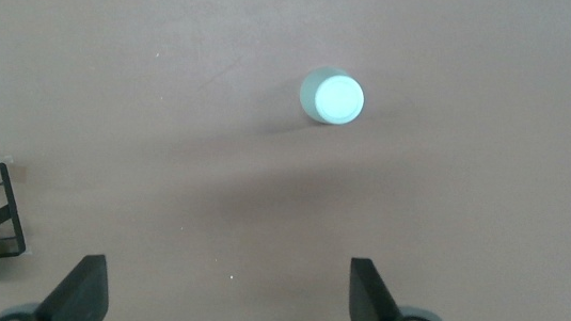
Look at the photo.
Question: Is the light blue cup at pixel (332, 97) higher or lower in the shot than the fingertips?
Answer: In the shot, the light blue cup at pixel (332, 97) appears higher than the fingertips.

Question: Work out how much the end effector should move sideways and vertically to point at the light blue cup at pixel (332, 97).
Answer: 9.6 cm right and 4.7 cm up, roughly.

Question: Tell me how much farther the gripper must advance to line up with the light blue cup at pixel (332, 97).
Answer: Around 31.4 cm to go.

